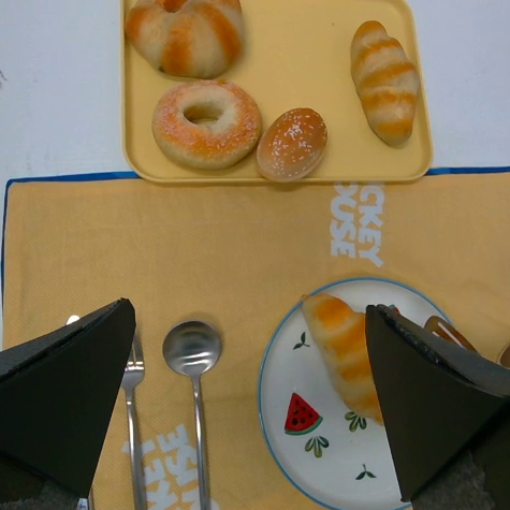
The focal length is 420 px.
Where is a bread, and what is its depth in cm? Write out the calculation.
Pixel: (384, 75)
Opposite edges: (366, 21), (407, 140)
Apparent size = sqrt((407 - 366)^2 + (140 - 21)^2) = 126 px
Actual size ≈ 13.1 cm
Distance = focal length * actual size / apparent size = 420 * 13.1 / 126 = 43.7 cm
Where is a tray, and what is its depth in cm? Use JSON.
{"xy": [293, 64], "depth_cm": 43.1}
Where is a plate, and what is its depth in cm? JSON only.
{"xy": [338, 462], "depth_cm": 36.7}
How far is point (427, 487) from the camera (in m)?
0.10
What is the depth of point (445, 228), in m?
0.43
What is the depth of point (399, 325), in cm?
12.0
